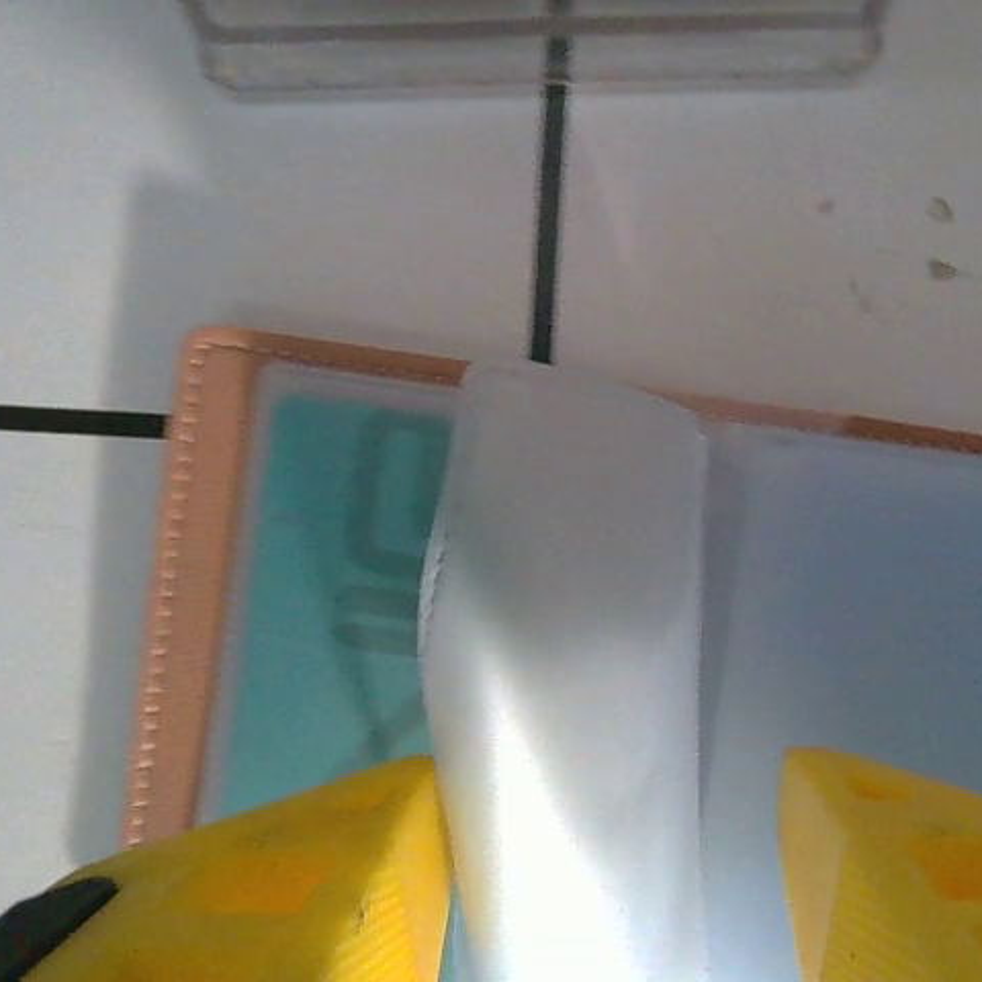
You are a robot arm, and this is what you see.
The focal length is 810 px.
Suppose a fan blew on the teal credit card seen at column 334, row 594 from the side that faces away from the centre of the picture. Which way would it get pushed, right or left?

Right

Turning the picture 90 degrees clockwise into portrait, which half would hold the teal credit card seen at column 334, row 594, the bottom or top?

Top

